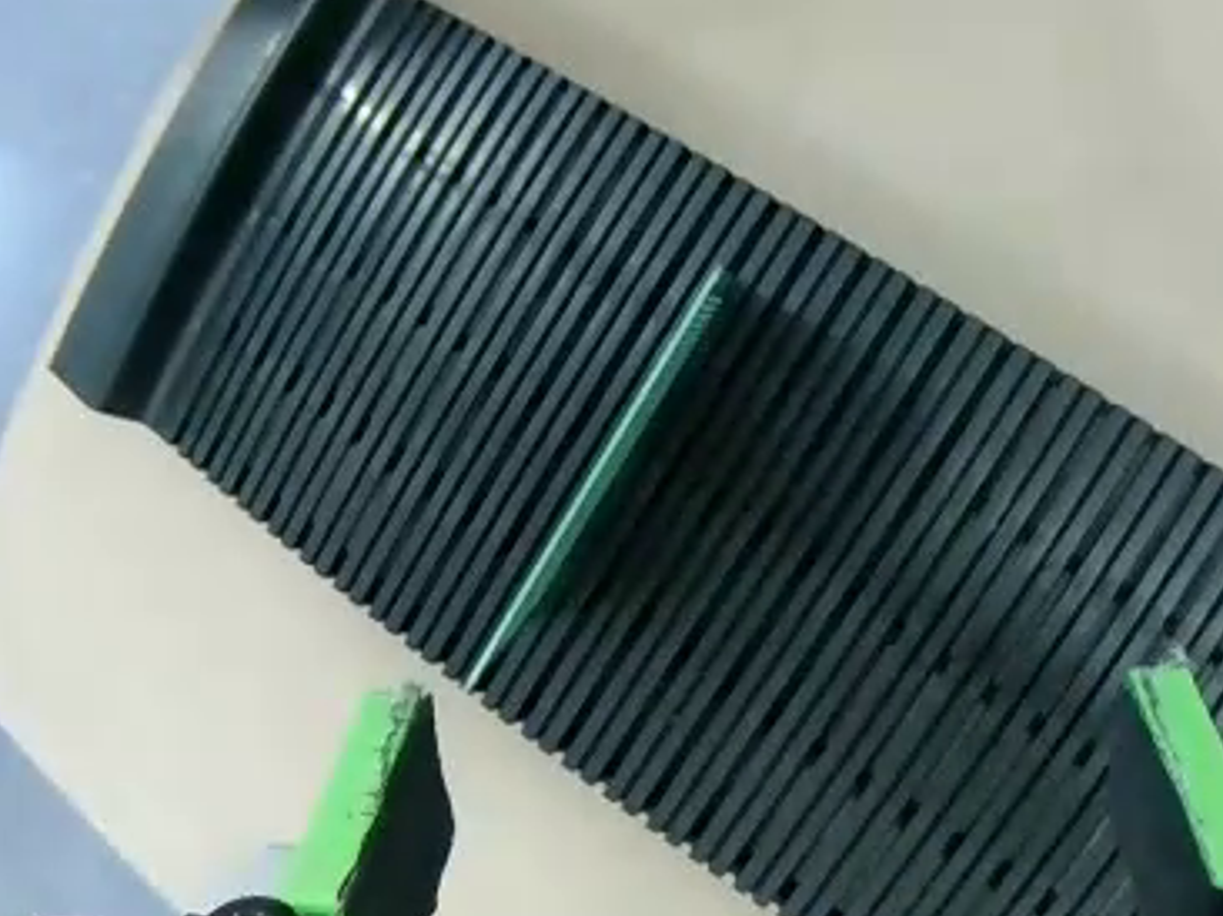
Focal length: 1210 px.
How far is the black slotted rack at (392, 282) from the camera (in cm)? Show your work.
True size ≈ 17.9 cm
Edges: (646, 820), (968, 316)
Apparent size = √((968 - 646)² + (820 - 316)²) = 598 px
Distance from the camera = focal length · true size / apparent size = 1210 · 17.9 / 598 = 36.2 cm
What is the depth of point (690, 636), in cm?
34.7
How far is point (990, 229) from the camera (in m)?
0.360
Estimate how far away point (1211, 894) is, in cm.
9.8
